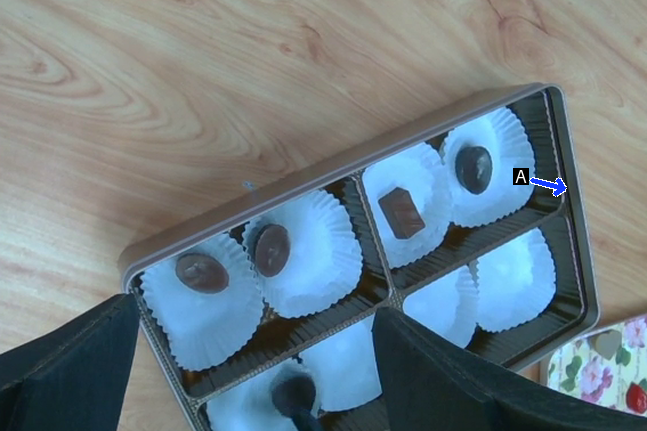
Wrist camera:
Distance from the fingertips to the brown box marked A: 32 cm.
